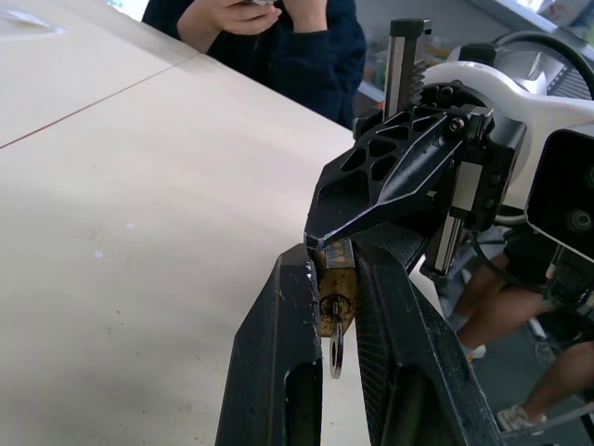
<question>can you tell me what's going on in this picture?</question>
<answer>a black gripper is holding a small brass-colored object with a metal piece sticking out over a pale table, with people and some equipment in the background.</answer>
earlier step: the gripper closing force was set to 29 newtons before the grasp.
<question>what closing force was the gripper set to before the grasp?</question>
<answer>29 newtons</answer>
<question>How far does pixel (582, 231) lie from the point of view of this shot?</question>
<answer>Approx. 4.7 in</answer>
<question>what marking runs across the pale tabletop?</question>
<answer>a thin reddish line</answer>
